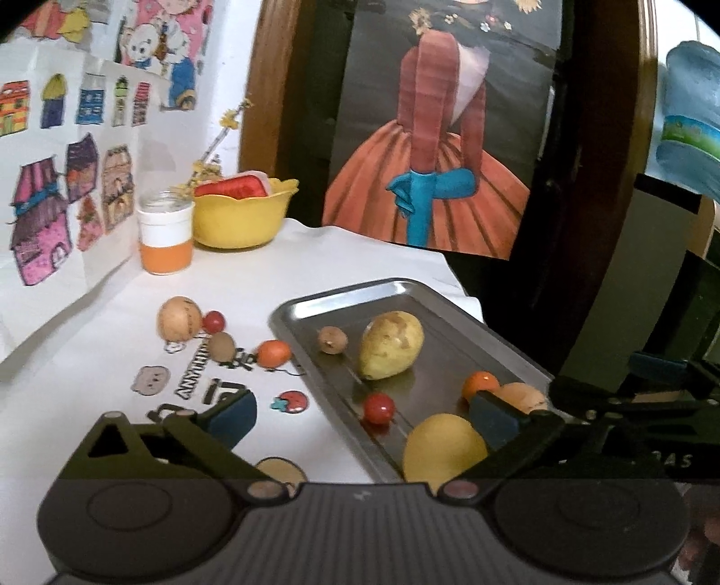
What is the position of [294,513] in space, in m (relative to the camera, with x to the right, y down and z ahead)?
(-0.012, 0.036, 0.051)

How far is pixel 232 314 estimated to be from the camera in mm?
356

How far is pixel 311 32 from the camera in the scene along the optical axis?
1.968 ft

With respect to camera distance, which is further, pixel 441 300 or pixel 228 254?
pixel 228 254

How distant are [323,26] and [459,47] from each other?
36.3 centimetres

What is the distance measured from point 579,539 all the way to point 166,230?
0.467 metres

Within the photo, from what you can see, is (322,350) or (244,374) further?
(322,350)

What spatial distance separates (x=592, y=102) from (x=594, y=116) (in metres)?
0.052

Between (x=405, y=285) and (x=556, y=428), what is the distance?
1.186 feet

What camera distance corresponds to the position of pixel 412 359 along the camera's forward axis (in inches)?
11.49

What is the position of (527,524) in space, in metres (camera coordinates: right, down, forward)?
(0.029, 0.037, 0.044)

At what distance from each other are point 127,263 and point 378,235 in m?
0.684

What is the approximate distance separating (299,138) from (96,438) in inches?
33.66

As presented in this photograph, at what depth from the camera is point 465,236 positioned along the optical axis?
94.8 cm

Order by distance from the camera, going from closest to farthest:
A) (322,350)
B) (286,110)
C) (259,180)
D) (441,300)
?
(322,350) < (441,300) < (259,180) < (286,110)

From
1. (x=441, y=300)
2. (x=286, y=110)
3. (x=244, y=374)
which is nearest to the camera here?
(x=244, y=374)

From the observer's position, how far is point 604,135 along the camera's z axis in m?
0.652

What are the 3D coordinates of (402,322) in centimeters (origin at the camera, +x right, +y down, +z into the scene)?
(3.4, 0.9, 28.8)

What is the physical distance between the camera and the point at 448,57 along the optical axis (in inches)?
26.40

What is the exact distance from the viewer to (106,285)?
324mm

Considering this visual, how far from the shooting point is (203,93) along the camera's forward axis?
467 millimetres

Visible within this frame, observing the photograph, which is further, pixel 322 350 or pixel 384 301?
pixel 384 301

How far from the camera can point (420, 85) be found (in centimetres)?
71.3
